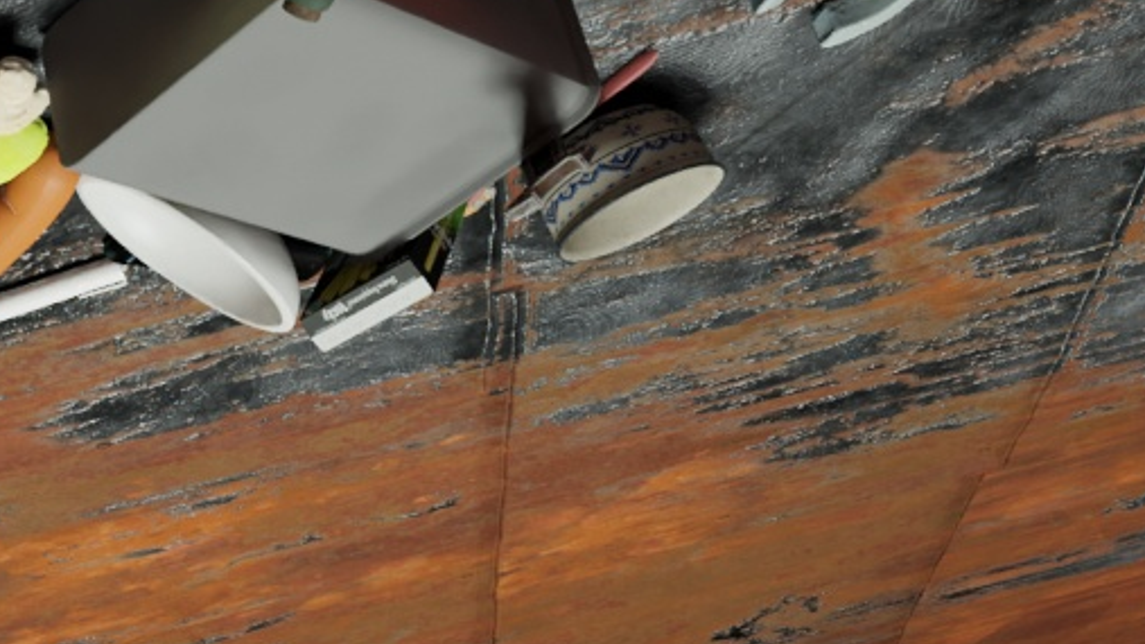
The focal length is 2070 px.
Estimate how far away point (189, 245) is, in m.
1.164
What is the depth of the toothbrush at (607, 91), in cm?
127.3
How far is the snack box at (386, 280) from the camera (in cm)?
122.4
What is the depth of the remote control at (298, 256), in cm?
129.8
